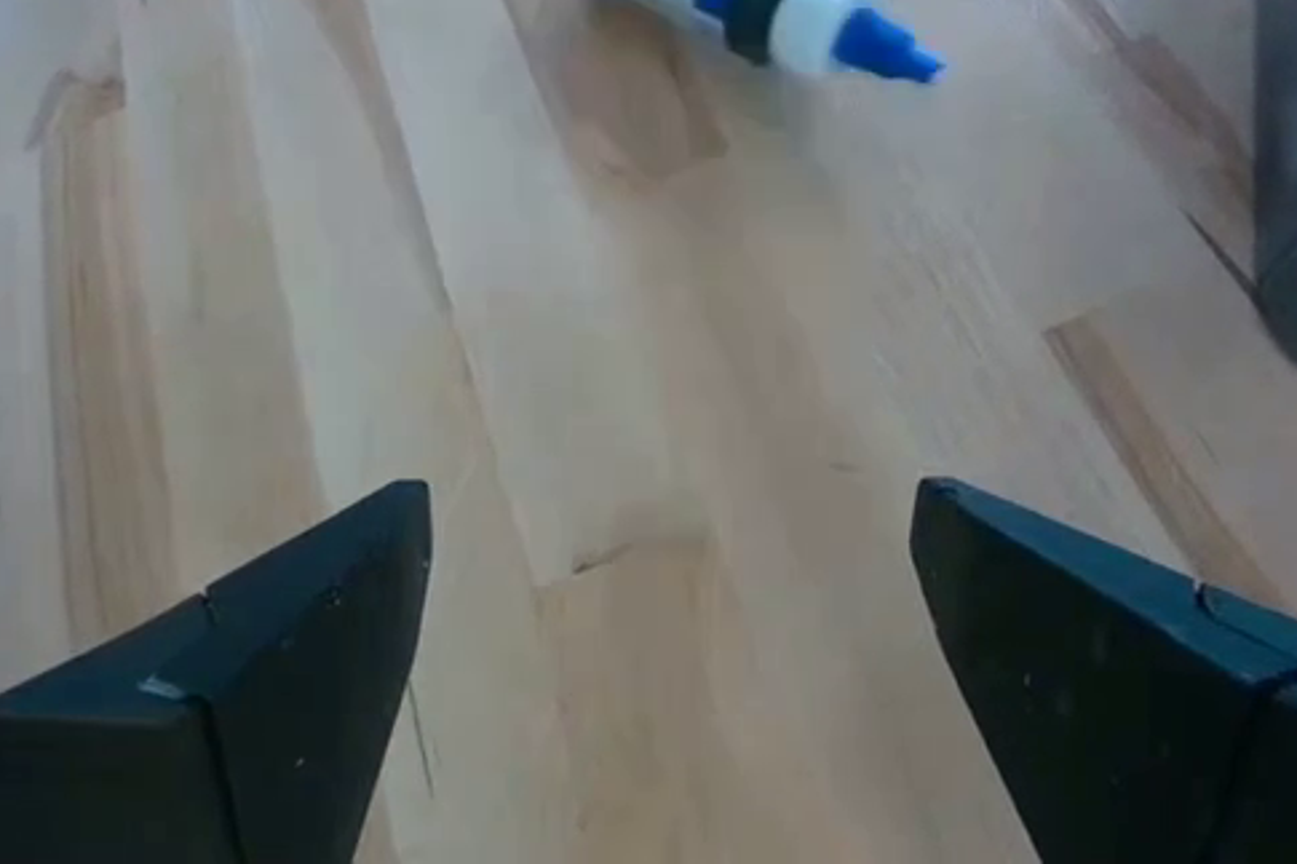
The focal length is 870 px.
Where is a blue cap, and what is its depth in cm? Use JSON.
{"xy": [878, 49], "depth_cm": 21.2}
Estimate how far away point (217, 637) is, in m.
0.066
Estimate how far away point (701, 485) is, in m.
0.205
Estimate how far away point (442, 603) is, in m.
0.207
